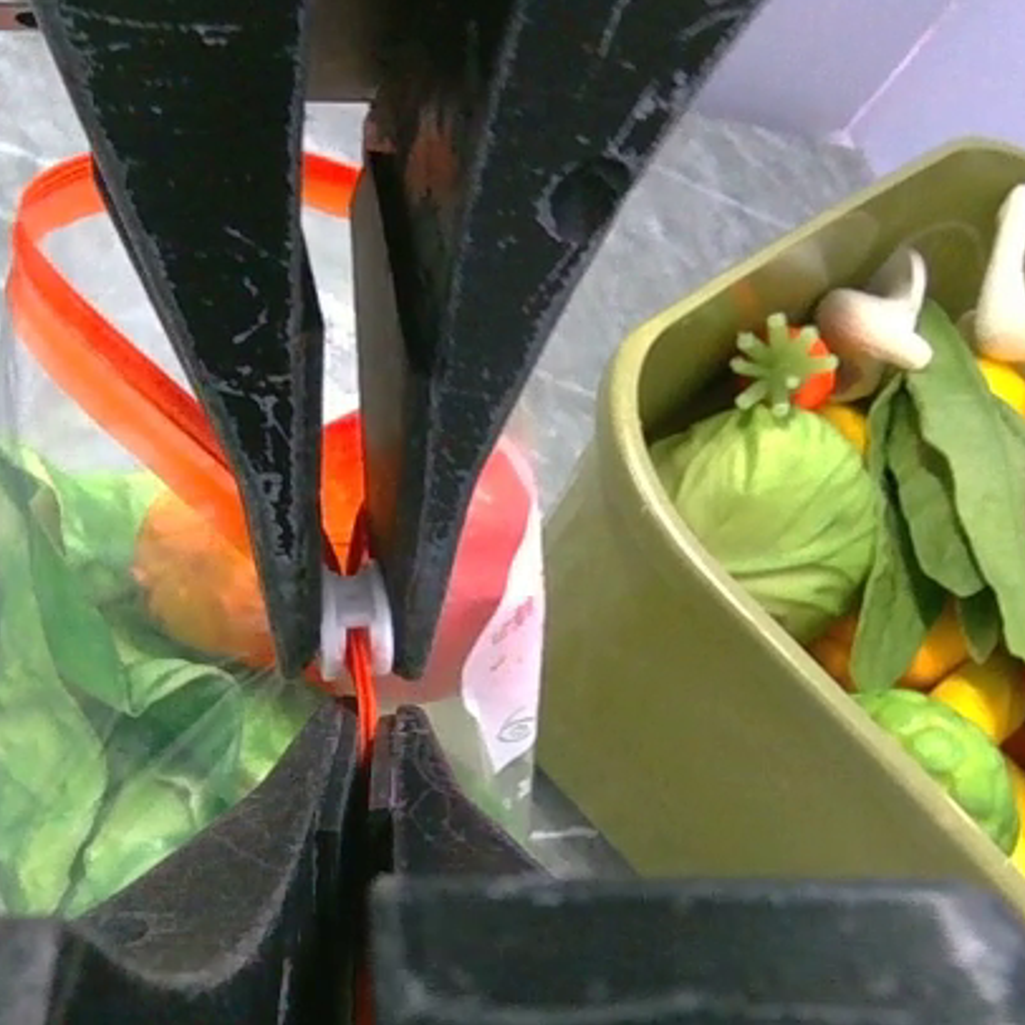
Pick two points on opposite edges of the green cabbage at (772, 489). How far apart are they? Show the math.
True span ~ 8.8 cm
Edges: (710, 417), (860, 591)
Span in the image = sqrt((860 - 710)**2 + (591 - 417)**2) = 230 px
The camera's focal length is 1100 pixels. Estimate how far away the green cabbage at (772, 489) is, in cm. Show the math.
Distance = focal length * true span / span in the image = 1100 * 8.8 / 230 = 42.1 cm
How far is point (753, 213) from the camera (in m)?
0.729
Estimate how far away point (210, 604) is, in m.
0.166
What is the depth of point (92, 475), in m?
0.170
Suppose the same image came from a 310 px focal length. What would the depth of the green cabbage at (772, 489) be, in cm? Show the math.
Distance = focal length * true span / span in the image = 310 * 8.8 / 230 = 11.9 cm
